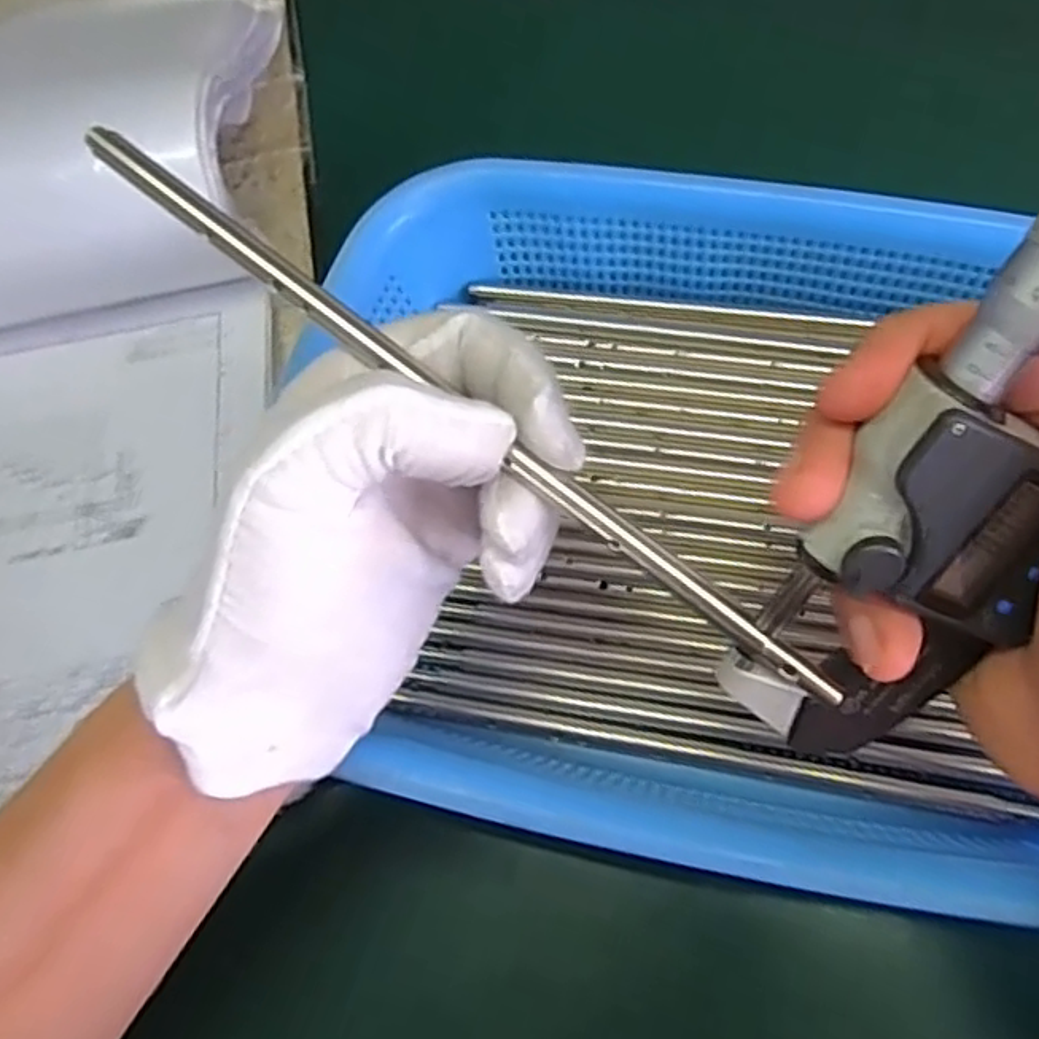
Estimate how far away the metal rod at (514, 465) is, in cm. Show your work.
Edge pixels: (88, 129), (842, 702)
Real size ≈ 21.8 cm
Apparent size = sqrt((842 - 88)^2 + (702 - 129)^2) = 947 px
Focal length ≈ 890 px
Distance from the camera = focal length * real size / apparent size = 890 * 21.8 / 947 = 20.5 cm
